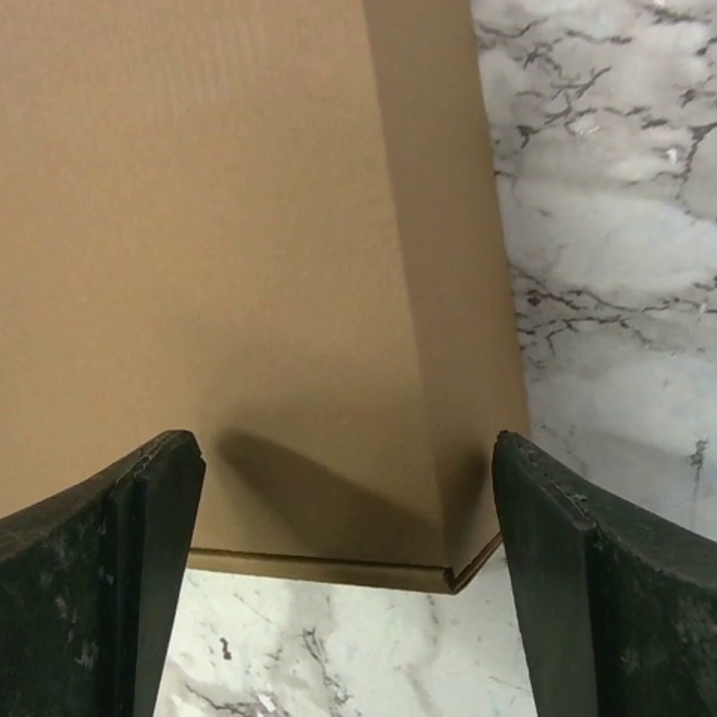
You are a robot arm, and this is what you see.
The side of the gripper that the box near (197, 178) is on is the left.
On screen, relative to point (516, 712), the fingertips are higher.
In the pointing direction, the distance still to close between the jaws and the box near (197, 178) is 1.8 in.
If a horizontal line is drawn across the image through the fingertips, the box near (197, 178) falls above it.
